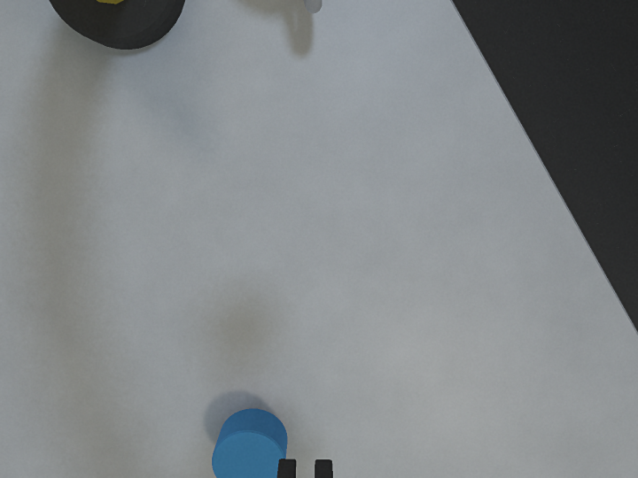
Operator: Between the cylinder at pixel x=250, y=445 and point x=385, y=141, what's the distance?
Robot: roughly 9.9 in
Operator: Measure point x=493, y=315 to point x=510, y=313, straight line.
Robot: About 0.6 in, straight-line.
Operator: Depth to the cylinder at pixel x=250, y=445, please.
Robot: It's roughly 13.6 in from the lens.
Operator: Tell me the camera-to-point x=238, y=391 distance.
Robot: That's 14.6 in.
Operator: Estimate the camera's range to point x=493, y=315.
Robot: 14.1 in or so.
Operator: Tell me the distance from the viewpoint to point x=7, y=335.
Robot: Close to 14.1 in.
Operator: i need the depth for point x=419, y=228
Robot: Around 13.5 in.
